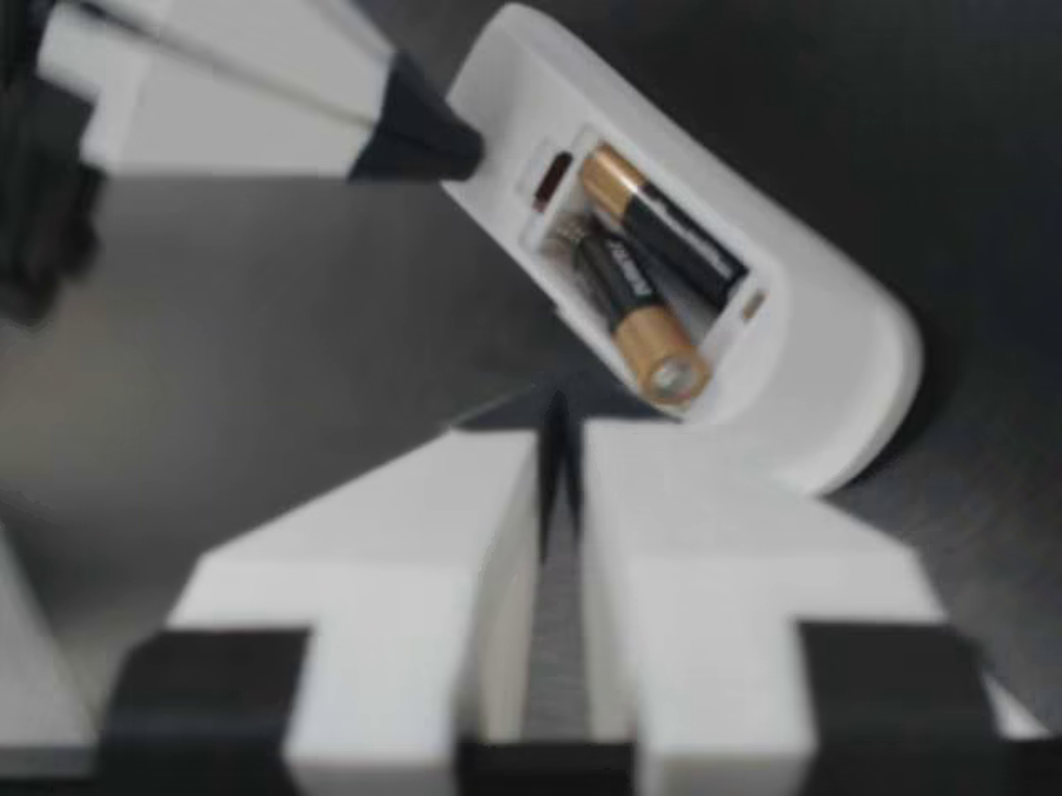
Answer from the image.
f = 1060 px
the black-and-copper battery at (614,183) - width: 1 centimetre
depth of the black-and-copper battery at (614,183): 23 centimetres
